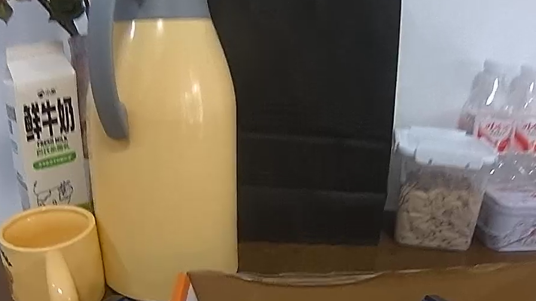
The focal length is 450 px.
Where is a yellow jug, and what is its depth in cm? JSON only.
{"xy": [160, 109], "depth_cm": 34.2}
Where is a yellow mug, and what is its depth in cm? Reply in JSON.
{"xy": [51, 255], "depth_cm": 32.4}
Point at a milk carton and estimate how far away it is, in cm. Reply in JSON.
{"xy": [40, 82], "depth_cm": 41.3}
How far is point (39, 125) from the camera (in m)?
0.42
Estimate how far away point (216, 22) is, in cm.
46.7
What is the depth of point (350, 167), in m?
0.50
